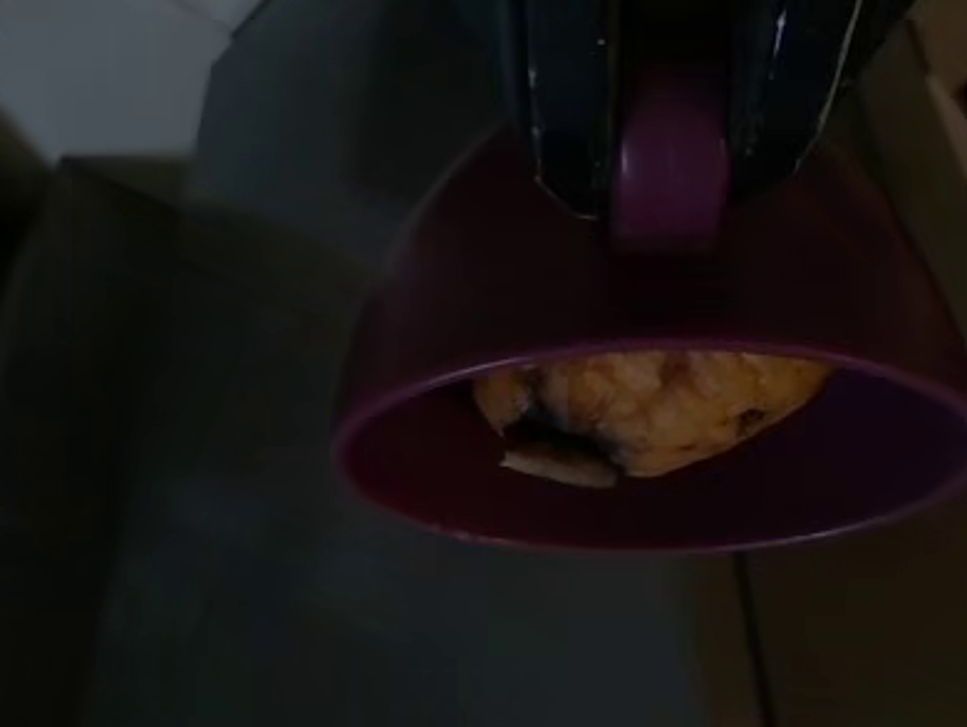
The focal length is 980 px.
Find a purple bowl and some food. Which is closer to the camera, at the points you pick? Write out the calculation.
Purple bowl: at (846, 279), depth ≈ 11.0 cm
Food: at (593, 420), depth ≈ 16.4 cm
Comparison: 11.0 < 16.4
Closer: purple bowl
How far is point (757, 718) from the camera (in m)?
0.48
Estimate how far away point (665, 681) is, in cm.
47.1
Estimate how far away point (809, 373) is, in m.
0.16
